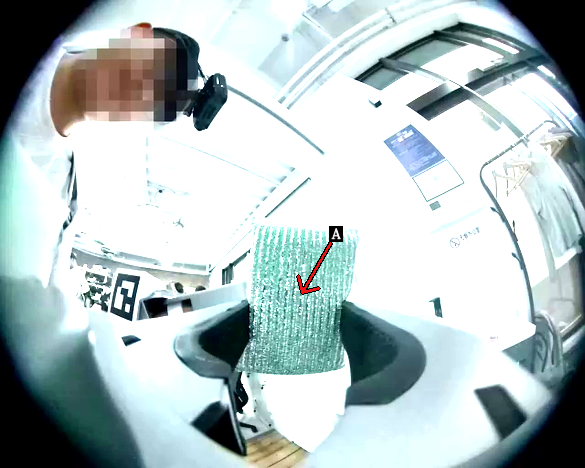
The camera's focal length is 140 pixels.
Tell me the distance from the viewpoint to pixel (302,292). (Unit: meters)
0.10 metres

